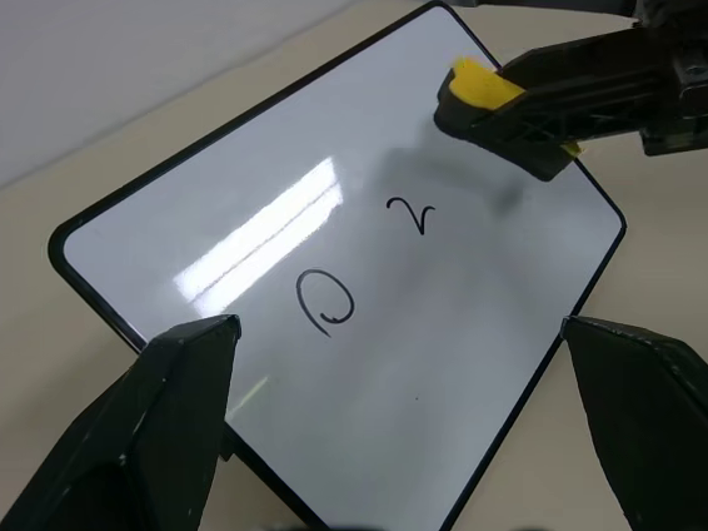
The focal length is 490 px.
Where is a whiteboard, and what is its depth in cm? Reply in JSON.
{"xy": [338, 276], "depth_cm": 22.8}
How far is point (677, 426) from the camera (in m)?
0.07
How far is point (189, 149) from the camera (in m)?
0.21
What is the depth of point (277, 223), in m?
0.22
